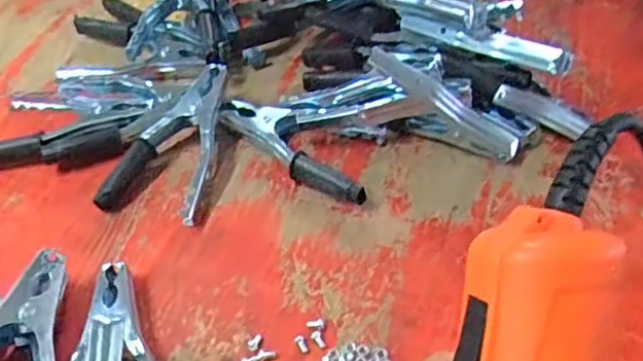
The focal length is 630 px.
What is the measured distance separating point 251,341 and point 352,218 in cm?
12.1

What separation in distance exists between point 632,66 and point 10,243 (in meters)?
0.547

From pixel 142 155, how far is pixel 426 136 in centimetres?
22.9

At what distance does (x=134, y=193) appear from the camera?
48.7cm

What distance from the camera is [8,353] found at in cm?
41.4

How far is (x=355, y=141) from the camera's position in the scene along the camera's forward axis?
1.706ft

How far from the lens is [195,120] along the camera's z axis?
1.674 feet

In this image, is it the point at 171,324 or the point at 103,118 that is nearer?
the point at 171,324

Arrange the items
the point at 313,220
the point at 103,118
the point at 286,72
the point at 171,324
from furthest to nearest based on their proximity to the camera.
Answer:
the point at 286,72, the point at 103,118, the point at 313,220, the point at 171,324

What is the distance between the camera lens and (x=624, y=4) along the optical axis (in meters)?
0.628

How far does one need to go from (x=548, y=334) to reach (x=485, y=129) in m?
0.322

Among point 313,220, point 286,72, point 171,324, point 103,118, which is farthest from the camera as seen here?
point 286,72

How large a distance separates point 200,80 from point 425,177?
0.658ft

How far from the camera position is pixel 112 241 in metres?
0.462

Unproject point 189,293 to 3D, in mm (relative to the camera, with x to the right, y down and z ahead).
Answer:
(-91, 78, 434)

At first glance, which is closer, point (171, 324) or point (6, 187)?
point (171, 324)

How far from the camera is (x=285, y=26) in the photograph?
58.1 centimetres

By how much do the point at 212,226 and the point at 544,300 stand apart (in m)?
0.326

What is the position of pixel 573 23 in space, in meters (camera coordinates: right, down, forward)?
(0.247, -0.154, 0.618)

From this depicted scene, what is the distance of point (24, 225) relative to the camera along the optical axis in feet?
1.564

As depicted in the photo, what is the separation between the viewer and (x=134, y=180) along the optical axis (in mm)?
488

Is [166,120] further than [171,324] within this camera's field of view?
Yes

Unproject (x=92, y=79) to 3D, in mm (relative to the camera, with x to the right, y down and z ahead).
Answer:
(-197, -87, 541)
